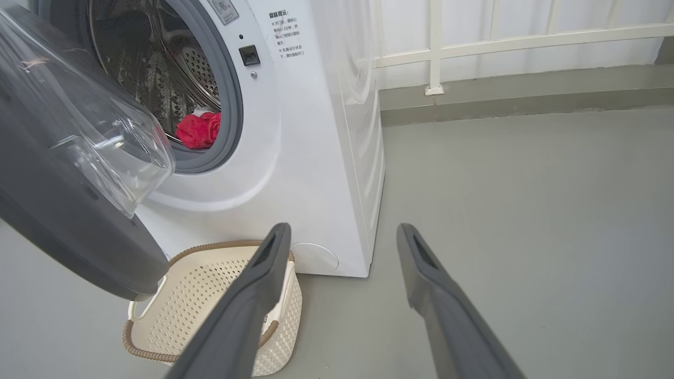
Okay, the spot at pixel column 89, row 37 versus the spot at pixel column 529, row 249: which one's closer to the camera?
spot at pixel column 89, row 37

The spot at pixel column 63, row 301 is how far from the camera, in centimetres? No need to be exact. Just the number.
71

Which sits further from the lens, the spot at pixel column 358, row 321 or the spot at pixel column 403, row 134?
spot at pixel column 403, row 134

What is the depth value of the spot at pixel column 222, row 242, in centimetres? No need to be exact. Just the number.
58

Distance of the spot at pixel column 50, row 353 from the lens, in centimetres? No need to be exact. Just the number.
58

